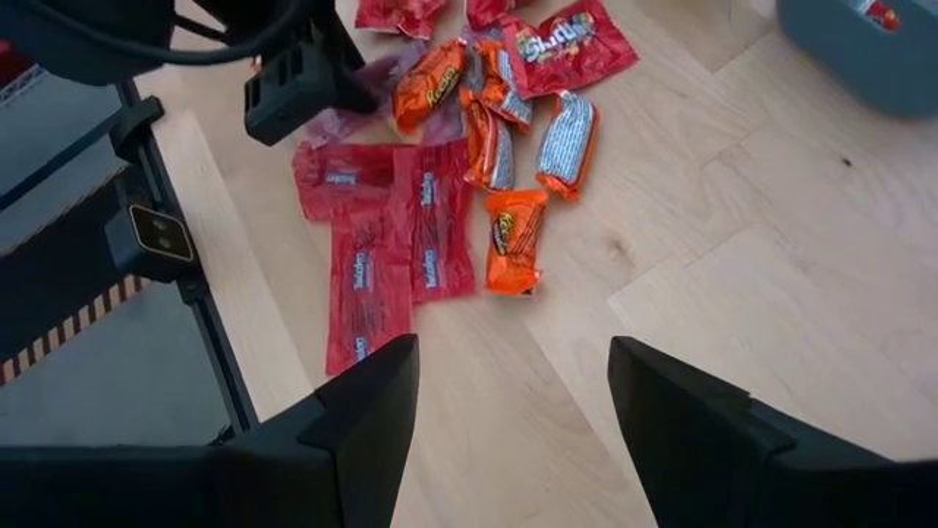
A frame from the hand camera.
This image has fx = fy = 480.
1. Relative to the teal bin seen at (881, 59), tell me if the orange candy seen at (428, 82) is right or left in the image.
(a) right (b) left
b
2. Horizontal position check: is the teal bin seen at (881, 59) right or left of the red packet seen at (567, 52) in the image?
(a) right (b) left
a
